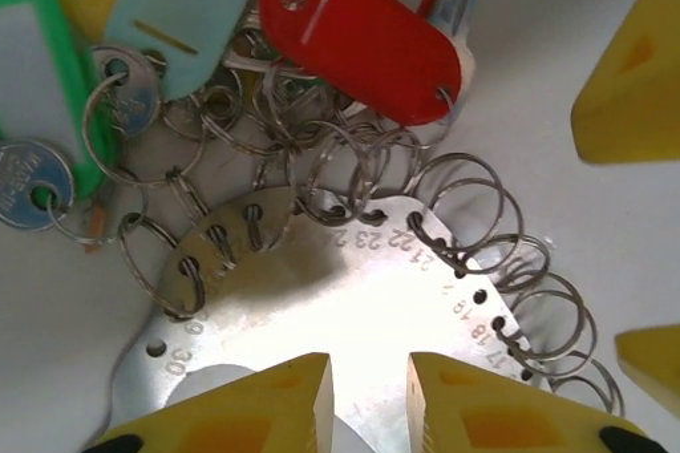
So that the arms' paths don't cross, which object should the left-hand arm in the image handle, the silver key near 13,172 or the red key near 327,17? the silver key
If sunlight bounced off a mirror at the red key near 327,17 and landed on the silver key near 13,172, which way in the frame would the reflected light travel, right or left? left
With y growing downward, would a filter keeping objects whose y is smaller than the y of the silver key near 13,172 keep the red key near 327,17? yes
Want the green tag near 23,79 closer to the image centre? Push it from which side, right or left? left
